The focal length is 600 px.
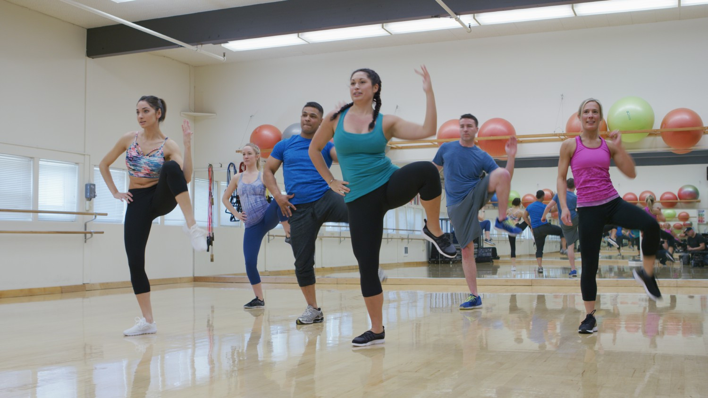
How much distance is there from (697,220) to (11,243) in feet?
31.5

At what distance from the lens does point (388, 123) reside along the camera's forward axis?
305cm

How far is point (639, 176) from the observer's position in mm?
8836

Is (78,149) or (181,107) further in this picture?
(181,107)

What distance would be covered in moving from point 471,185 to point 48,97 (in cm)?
683

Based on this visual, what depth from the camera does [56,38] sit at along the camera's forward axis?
29.8ft

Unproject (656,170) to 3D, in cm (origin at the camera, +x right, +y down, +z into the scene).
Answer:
(441, -42, 873)

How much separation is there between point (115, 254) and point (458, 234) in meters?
6.69

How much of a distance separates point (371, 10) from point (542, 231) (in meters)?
3.96

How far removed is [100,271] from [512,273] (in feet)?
21.0

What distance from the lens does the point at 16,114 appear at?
8.40m

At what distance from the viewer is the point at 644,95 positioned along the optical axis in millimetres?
8734

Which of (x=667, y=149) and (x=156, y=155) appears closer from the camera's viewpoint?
(x=156, y=155)

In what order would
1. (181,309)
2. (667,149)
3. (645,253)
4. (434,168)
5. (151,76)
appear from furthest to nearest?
(151,76)
(667,149)
(181,309)
(645,253)
(434,168)

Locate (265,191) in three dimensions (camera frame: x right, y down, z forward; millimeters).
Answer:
(-795, -70, 5355)

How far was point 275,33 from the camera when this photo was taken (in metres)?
8.53

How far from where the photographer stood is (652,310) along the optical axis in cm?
482

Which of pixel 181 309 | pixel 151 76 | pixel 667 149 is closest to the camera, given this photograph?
pixel 181 309

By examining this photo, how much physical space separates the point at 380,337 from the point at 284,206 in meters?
1.27

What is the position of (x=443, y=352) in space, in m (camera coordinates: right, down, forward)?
(0.44, 0.76, 2.97)

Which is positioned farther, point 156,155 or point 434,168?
point 156,155

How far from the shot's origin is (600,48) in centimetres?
904

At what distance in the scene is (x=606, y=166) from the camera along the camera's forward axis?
3.70 metres
